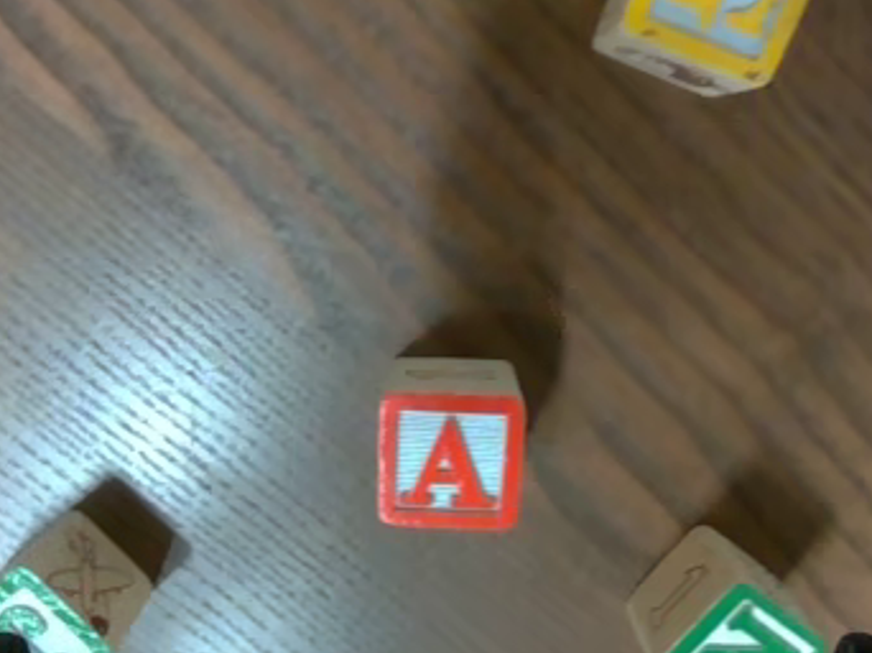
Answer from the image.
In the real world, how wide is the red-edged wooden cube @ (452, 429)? Probably around 1.2 in.
